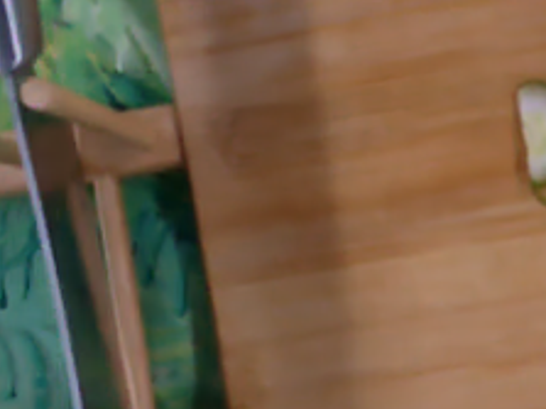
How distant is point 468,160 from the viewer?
1.228ft

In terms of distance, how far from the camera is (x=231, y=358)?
1.274 feet

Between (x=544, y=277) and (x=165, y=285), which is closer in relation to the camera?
(x=544, y=277)

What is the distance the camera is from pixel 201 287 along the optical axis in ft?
1.323

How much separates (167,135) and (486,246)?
0.118 metres

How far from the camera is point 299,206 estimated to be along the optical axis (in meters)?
0.385

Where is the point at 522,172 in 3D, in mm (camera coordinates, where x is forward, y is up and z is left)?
(371, 11, -85)

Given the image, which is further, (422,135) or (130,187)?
(130,187)

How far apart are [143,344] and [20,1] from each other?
13.4 cm

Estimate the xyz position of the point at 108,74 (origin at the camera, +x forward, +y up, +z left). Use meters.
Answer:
(0.416, 0.047, 0.059)

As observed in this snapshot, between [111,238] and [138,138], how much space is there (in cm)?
4.2

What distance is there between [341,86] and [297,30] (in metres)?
0.025

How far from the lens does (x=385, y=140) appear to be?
380 mm

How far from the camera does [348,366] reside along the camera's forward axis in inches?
14.97

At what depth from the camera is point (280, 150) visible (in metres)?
0.387

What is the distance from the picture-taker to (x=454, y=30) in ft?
1.236

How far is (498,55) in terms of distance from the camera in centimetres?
37.3

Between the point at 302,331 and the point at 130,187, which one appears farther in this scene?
the point at 130,187

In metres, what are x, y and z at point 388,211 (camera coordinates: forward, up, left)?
(0.379, -0.002, -0.039)

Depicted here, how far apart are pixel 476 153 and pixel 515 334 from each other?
6.3cm

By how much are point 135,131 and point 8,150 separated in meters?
0.043
